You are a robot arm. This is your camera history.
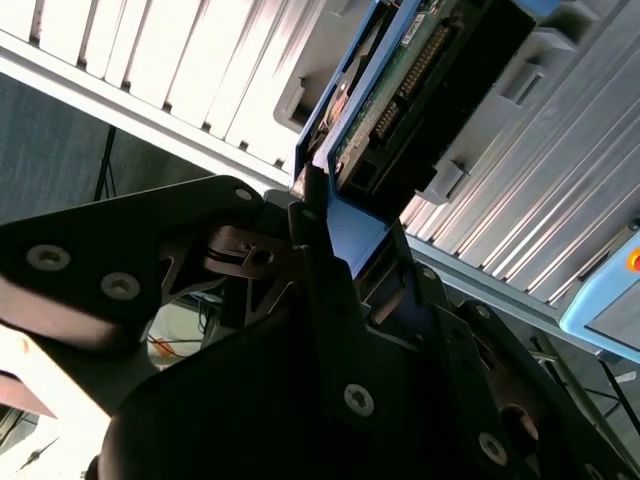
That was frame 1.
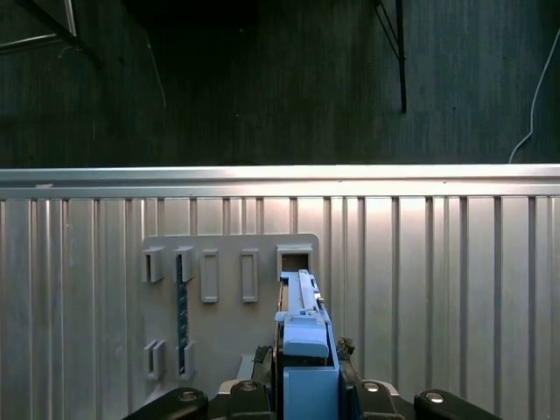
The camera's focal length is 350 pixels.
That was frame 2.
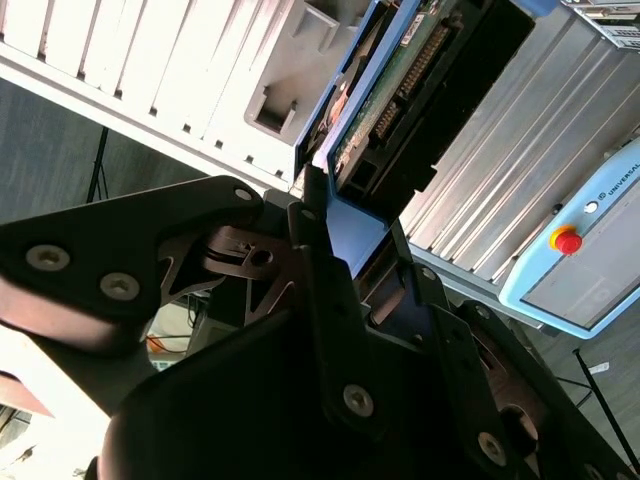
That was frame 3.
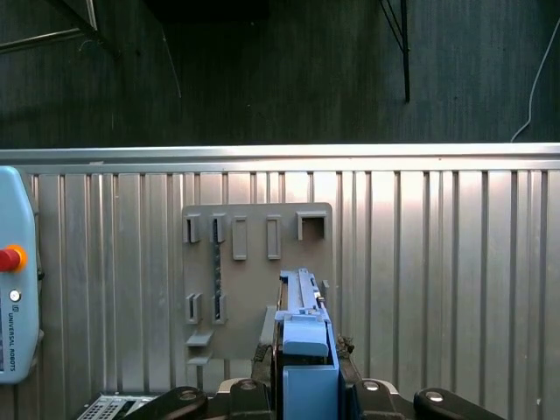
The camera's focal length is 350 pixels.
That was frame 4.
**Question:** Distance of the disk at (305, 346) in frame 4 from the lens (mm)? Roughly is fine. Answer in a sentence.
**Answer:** The disk at (305, 346) in frame 4 is at a depth of 133 mm.

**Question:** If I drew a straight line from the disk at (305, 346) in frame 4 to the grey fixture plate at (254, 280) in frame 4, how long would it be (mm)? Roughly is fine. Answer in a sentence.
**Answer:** The disk at (305, 346) in frame 4 and the grey fixture plate at (254, 280) in frame 4 are 346 mm apart.

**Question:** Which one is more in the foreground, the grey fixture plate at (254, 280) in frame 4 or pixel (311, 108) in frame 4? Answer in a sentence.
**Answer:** Between the grey fixture plate at (254, 280) in frame 4 and pixel (311, 108) in frame 4, the lens is nearest to the grey fixture plate at (254, 280) in frame 4.

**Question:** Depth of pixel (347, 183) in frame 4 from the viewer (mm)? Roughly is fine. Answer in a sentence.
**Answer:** The picture puts pixel (347, 183) in frame 4 at a depth of 472 mm.

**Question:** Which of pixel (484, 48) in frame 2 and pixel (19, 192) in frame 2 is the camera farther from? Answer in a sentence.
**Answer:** Comparing pixel (19, 192) in frame 2 and pixel (484, 48) in frame 2, the more distant object is pixel (484, 48) in frame 2.

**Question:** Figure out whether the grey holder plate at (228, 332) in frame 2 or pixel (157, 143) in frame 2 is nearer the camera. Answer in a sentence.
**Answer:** Comparing how far pixel (157, 143) in frame 2 and the grey holder plate at (228, 332) in frame 2 are from the camera, the nearer is the grey holder plate at (228, 332) in frame 2.

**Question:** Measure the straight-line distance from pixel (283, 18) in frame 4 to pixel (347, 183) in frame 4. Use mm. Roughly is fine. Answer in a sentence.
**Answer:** The vector from pixel (283, 18) in frame 4 to pixel (347, 183) in frame 4 has a length of 1037 mm.

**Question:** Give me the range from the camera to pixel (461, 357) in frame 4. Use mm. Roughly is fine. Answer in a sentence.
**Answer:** Seen from the camera, pixel (461, 357) in frame 4 lies at a depth of 474 mm.

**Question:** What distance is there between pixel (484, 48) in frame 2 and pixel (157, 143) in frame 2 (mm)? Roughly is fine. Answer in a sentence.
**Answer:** Between pixel (484, 48) in frame 2 and pixel (157, 143) in frame 2, the distance is 1177 mm.

